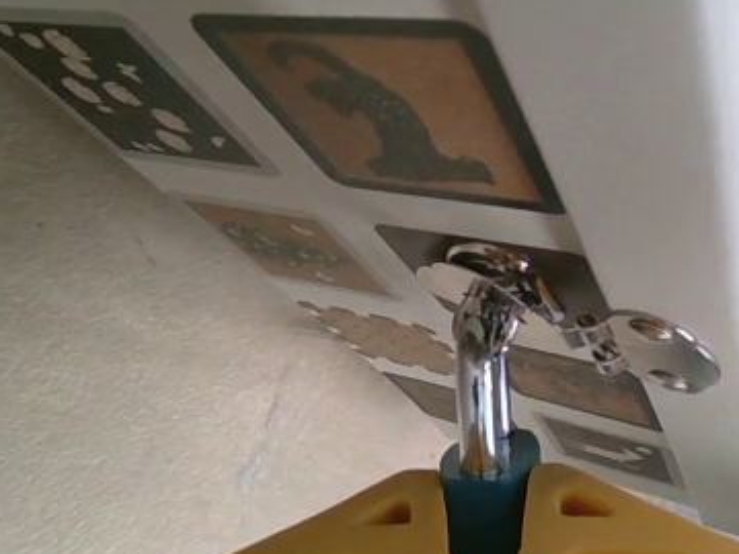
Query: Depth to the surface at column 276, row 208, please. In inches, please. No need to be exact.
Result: Its depth is about 4 in.
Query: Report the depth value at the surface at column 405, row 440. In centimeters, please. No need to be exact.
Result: Its depth is about 22 cm.
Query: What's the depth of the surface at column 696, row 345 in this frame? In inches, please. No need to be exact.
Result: Around 3 in.
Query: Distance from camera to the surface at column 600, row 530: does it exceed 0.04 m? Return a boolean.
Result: true
